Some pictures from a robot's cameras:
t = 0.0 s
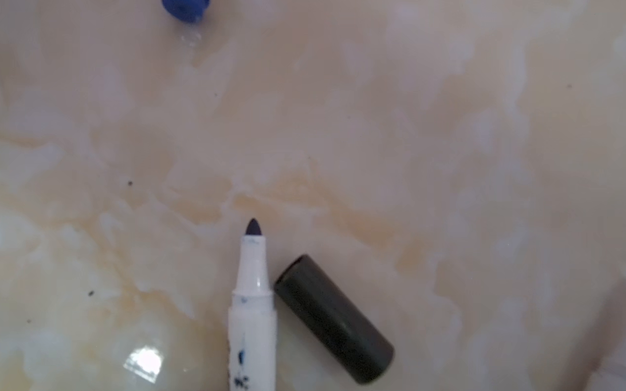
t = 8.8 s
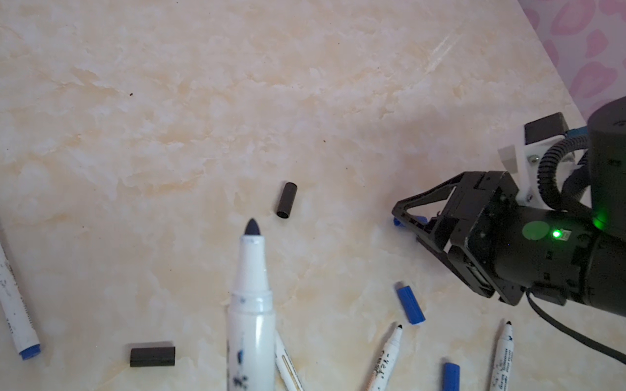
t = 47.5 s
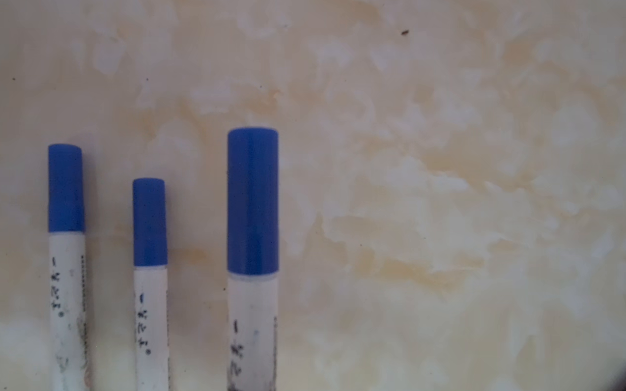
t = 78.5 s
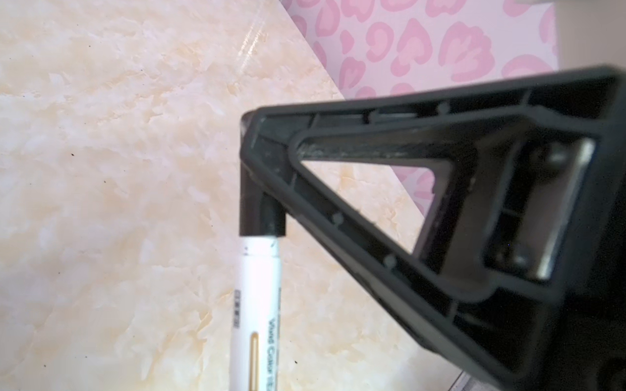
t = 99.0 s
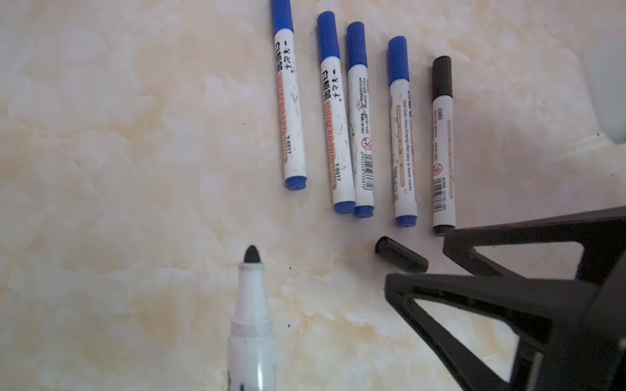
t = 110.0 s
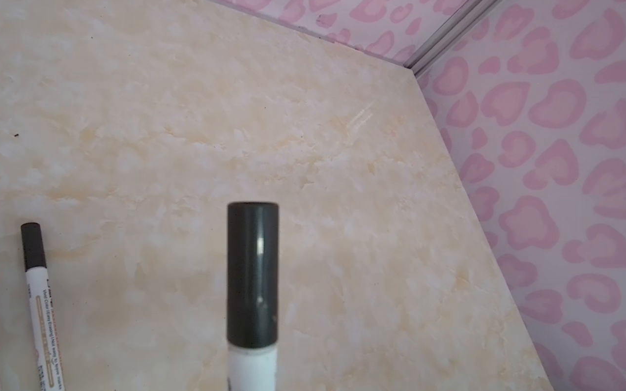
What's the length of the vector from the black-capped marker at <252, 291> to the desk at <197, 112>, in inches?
As the crow flies, the black-capped marker at <252, 291> to the desk at <197, 112> is 13.3 inches.
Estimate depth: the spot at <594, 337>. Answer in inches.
The spot at <594, 337> lies at roughly 23.1 inches from the camera.
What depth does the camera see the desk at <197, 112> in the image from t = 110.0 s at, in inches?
The estimated depth of the desk at <197, 112> in the image from t = 110.0 s from the camera is 14.8 inches.
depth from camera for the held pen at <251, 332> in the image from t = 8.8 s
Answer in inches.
The held pen at <251, 332> in the image from t = 8.8 s appears at a camera distance of 3.0 inches.
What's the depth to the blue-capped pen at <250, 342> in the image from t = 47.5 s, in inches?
The camera depth at the blue-capped pen at <250, 342> in the image from t = 47.5 s is 3.1 inches.
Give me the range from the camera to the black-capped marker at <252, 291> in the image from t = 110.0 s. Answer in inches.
Along the camera's viewing axis, the black-capped marker at <252, 291> in the image from t = 110.0 s is 3.1 inches out.
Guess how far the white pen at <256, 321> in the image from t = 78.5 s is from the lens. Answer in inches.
The depth of the white pen at <256, 321> in the image from t = 78.5 s is 3.0 inches.
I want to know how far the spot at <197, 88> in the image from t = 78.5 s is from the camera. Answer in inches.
The z-distance from the camera to the spot at <197, 88> in the image from t = 78.5 s is 17.2 inches.
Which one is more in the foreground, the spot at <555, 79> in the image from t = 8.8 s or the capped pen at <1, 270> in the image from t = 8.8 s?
Of the spot at <555, 79> in the image from t = 8.8 s and the capped pen at <1, 270> in the image from t = 8.8 s, the shallower in depth is the capped pen at <1, 270> in the image from t = 8.8 s.
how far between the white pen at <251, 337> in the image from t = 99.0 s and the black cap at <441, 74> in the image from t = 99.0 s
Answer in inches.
The black cap at <441, 74> in the image from t = 99.0 s lies at a distance from the white pen at <251, 337> in the image from t = 99.0 s of about 10.7 inches.
